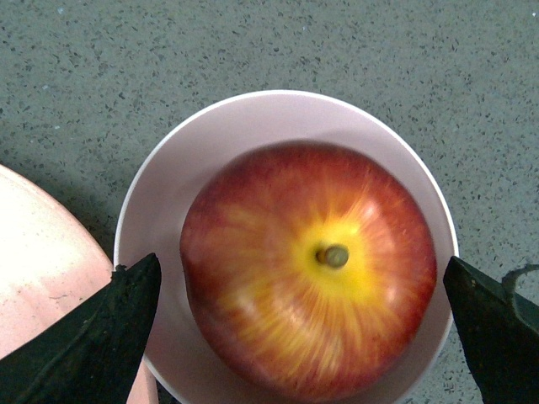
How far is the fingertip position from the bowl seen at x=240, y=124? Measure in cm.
Around 6.3 cm, I'd say.

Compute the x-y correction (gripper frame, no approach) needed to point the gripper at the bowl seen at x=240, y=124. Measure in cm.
It's 2.1 cm to the left and 2.9 cm up in the gripper's frame.

